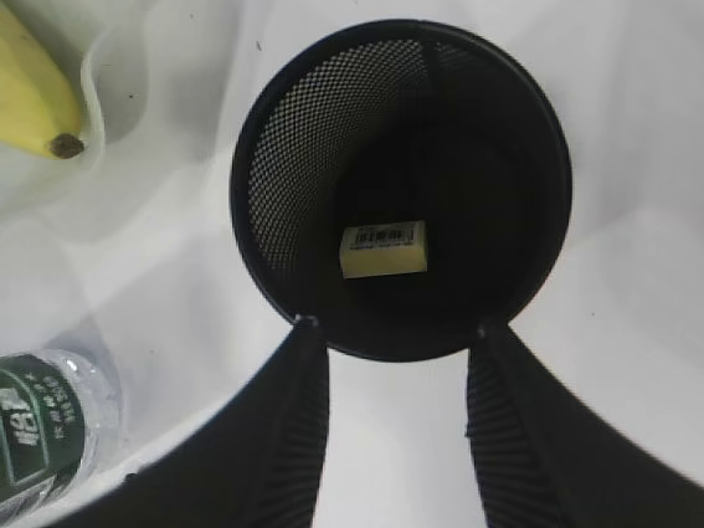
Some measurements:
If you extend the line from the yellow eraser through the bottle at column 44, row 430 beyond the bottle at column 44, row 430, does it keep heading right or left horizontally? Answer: Left.
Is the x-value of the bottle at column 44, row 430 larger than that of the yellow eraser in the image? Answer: No.
